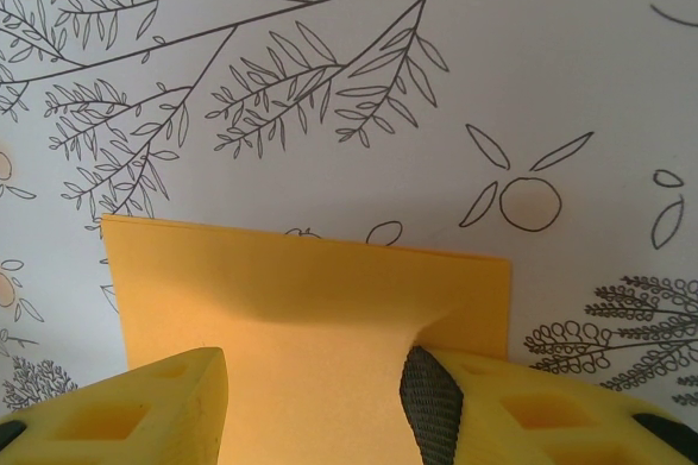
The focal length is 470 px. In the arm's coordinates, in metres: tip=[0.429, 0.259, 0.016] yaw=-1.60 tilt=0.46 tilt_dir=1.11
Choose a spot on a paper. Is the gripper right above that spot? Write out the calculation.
Paper: pixel (315, 320)
Spot straight below the gripper: (334, 354)
Error right in the picture ≈ -0.004 m
Error up in the picture ≈ 0.007 m
Picture right, in the arm's axes = (cos(yaw), sin(yaw)) = (cos(-1.60), sin(-1.60)) = (-0.029, -1.000)
Picture up, in the arm's axes = (-sin(yaw), cos(yaw)) = (1.000, -0.029)
Move = error right · picture right + error up · picture up = -0.004 · (-0.029, -1.000) + 0.007 · (1.000, -0.029) = (0.007, 0.004) m
Goal = tip + move = (0.429, 0.259) + (0.007, 0.004) = (0.436, 0.263) m
Distance to move = √(0.007² + 0.004²) = 0.008 m
Lined up (within 0.02 m)? 0.008 < 0.02, so yes
